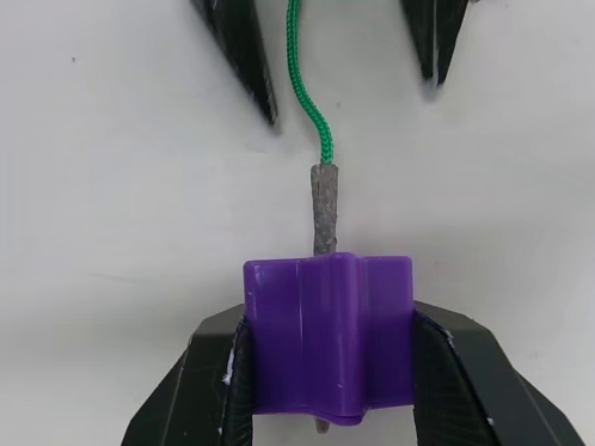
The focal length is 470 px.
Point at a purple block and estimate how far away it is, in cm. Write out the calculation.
Pixel: (329, 334)
Endpoints: (327, 254), (334, 422)
Size in pixels = sqrt((334 - 327)^2 + (422 - 254)^2) = 168 px
True size: about 2.9 cm
Distance = focal length * true size / size in pixels = 470 * 2.9 / 168 = 8.1 cm
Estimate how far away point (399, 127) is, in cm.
10.6
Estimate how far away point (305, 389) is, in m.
0.086
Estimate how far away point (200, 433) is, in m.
0.061
